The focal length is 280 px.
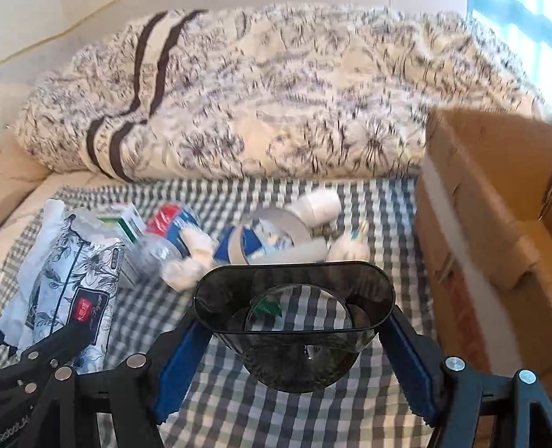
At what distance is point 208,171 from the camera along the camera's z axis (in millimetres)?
426

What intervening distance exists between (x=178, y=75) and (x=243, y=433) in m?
0.733

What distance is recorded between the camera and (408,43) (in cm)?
43.3

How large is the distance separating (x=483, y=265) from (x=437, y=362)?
8.7cm

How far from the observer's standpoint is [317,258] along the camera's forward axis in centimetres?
25.8

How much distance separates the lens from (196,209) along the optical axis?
1.341 feet

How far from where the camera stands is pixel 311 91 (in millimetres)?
442

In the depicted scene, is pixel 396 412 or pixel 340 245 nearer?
pixel 396 412

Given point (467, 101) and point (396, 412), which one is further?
point (467, 101)

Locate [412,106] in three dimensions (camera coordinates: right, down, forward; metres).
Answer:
(0.211, -0.188, 0.370)

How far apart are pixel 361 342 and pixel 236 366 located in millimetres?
164

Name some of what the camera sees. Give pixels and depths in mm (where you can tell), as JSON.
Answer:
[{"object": "dark see-through plastic cup", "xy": [292, 317]}, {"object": "open cardboard box", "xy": [534, 241]}, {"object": "plastic bottle", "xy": [166, 232], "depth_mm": 299}]

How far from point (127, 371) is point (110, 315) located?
0.102m

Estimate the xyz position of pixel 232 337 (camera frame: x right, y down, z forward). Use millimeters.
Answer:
(-16, 41, 95)

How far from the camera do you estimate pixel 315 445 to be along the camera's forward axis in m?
0.158

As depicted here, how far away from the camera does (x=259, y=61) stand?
573 mm

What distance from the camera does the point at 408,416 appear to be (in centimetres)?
15.7

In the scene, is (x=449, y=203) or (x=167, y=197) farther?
(x=167, y=197)
